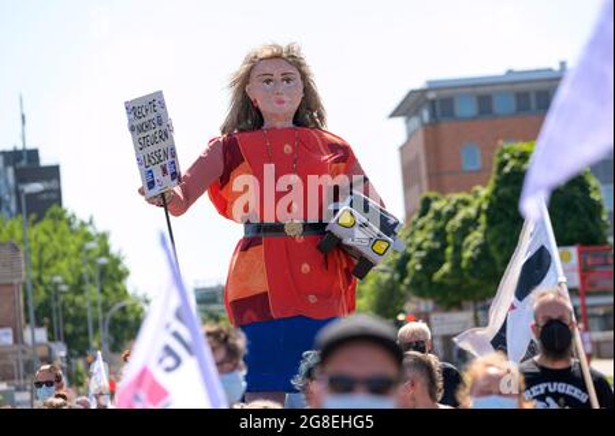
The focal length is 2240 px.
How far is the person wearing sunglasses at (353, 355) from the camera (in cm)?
473.8
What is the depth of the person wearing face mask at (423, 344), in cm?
1011.5
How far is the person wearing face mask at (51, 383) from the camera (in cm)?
1308.3
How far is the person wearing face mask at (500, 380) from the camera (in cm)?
632.4
